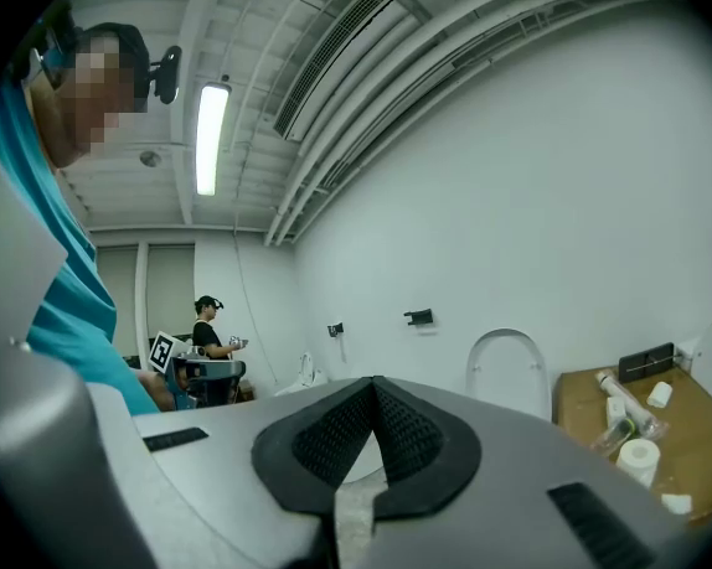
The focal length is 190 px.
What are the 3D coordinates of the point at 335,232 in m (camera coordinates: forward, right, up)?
(2.084, -0.238, 0.594)

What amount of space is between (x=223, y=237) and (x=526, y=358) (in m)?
3.563

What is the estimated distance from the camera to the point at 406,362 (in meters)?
1.376

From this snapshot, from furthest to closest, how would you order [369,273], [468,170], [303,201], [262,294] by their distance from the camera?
[262,294] → [303,201] → [369,273] → [468,170]

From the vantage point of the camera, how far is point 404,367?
1390 millimetres

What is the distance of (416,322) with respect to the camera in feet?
4.078

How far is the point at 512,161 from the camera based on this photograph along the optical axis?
693mm

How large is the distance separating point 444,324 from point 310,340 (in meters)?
2.184

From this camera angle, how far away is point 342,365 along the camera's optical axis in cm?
212.5

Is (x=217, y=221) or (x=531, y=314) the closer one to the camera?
(x=531, y=314)

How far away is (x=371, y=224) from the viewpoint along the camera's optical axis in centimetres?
162.0

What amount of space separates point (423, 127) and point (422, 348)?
1683mm

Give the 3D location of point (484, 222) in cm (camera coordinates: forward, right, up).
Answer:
(87.5, 71.3, 35.3)

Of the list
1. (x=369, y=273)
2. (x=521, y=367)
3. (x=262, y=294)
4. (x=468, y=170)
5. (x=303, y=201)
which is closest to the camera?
(x=521, y=367)

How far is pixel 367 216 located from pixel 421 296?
88.9 centimetres

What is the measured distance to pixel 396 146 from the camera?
1332 millimetres

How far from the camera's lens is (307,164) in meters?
1.504

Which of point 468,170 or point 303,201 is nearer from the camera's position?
point 468,170

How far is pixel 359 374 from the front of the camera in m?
1.879

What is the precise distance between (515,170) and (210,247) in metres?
3.478

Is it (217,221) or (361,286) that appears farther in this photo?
(217,221)

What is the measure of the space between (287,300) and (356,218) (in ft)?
5.864

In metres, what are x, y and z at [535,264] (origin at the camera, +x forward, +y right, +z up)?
(0.679, 0.876, 0.101)
